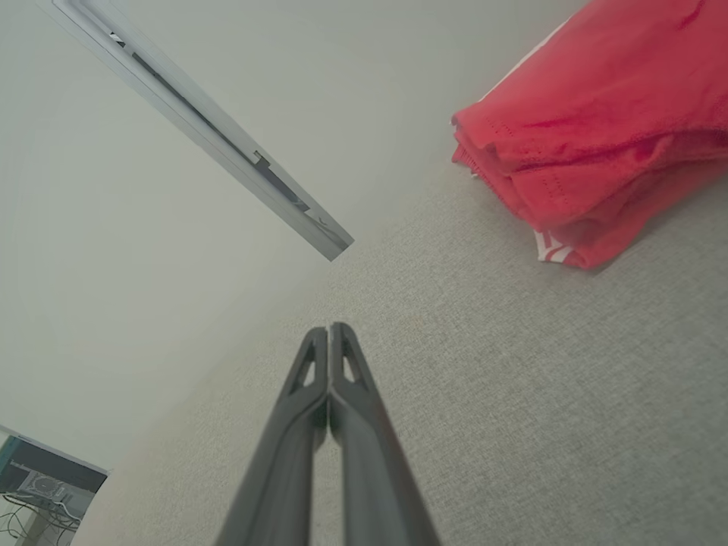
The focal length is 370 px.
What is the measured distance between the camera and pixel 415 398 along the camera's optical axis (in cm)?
22.5

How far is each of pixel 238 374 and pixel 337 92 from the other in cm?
49.7

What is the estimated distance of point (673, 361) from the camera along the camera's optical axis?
15.8 cm

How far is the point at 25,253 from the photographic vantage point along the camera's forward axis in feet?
2.244

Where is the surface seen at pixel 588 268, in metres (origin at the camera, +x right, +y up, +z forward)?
(0.113, 0.002, 0.200)

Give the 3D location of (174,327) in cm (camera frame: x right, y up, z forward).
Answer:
(-43.8, -12.6, 81.7)

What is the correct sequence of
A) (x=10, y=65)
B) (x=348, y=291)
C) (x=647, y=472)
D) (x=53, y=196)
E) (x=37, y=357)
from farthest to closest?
(x=37, y=357) → (x=53, y=196) → (x=10, y=65) → (x=348, y=291) → (x=647, y=472)

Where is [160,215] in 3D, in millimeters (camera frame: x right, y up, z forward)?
(-396, 112, 701)

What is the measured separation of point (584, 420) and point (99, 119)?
776mm

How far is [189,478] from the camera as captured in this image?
1.142 feet

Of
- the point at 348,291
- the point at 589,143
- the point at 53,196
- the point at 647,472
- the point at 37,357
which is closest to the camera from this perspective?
the point at 647,472

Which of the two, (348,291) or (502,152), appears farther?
(348,291)

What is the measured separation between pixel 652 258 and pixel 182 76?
0.687 metres

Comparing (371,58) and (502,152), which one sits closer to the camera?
(502,152)

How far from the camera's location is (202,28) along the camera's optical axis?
23.09 inches

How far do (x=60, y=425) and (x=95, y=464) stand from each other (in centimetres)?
17.7

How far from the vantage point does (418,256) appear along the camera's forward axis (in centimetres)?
32.8

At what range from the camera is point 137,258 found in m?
0.730

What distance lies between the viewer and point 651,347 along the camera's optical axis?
16.6cm

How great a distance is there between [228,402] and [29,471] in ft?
4.908

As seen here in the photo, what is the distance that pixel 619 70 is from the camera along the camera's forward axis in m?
0.198

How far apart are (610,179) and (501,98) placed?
0.267 feet

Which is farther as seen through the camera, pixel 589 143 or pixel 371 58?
pixel 371 58
